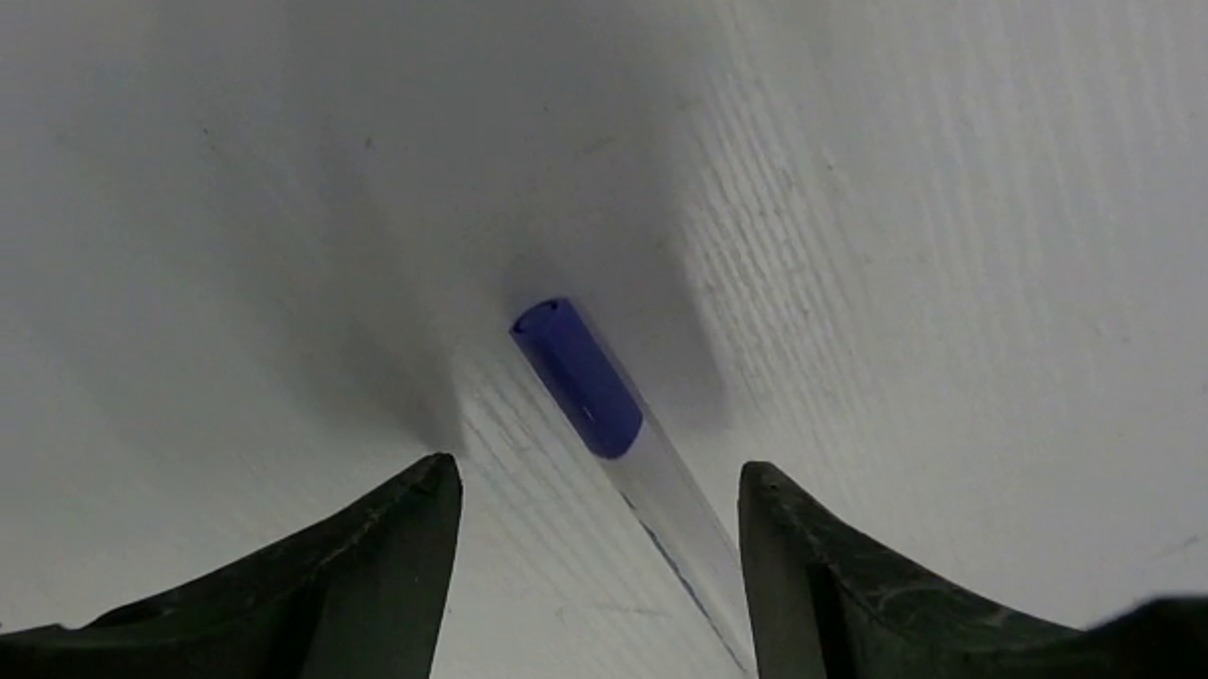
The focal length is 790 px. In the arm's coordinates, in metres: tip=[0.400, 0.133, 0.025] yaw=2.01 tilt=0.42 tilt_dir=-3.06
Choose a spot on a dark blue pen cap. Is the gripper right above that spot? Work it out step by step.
Dark blue pen cap: at (574, 370)
Going straight down, the gripper lands at: (590, 451)
Error right in the picture: about -0.003 m
Error up in the picture: about 0.021 m
Picture right, in the arm's axes = (cos(yaw), sin(yaw)) = (cos(2.01), sin(2.01)) = (-0.425, 0.905)
Picture up, in the arm's axes = (-sin(yaw), cos(yaw)) = (-0.905, -0.425)
Move = error right * picture right + error up * picture up = -0.003 * (-0.425, 0.905) + 0.021 * (-0.905, -0.425) = (-0.018, -0.012) m
Target = tip + move = (0.400, 0.133) + (-0.018, -0.012) = (0.382, 0.121) m
Length of the move = sqrt((-0.018)^2 + (-0.012)^2) = 0.022 m
Lined up (within 0.02 m)? 0.022 >= 0.02, so no
